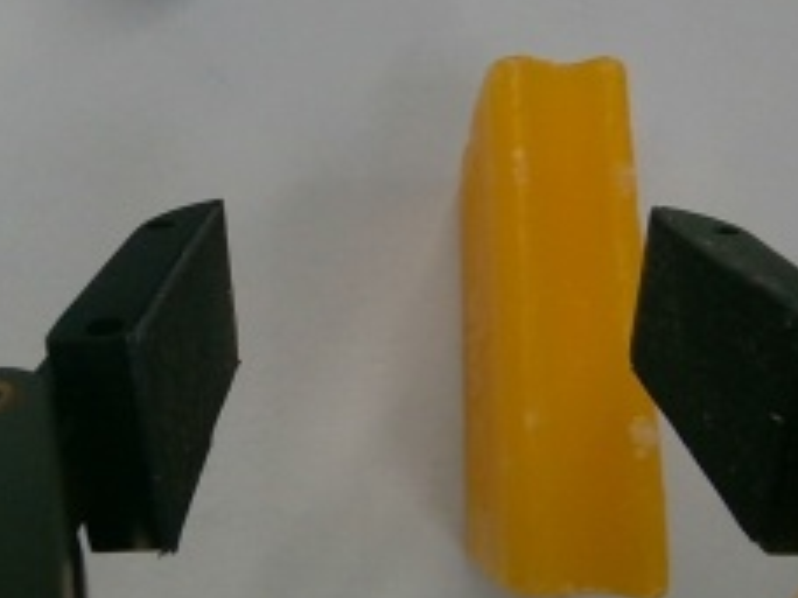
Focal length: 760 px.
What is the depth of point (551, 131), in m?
0.157
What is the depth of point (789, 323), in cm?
7.8
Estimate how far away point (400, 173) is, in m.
0.225
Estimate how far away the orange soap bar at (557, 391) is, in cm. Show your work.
Real size ~ 10.7 cm
Opposite edges: (537, 59), (570, 593)
Size in pixels = sqrt((570 - 537)**2 + (593 - 59)**2) = 535 px
Distance from the camera = focal length * real size / size in pixels = 760 * 10.7 / 535 = 15.2 cm
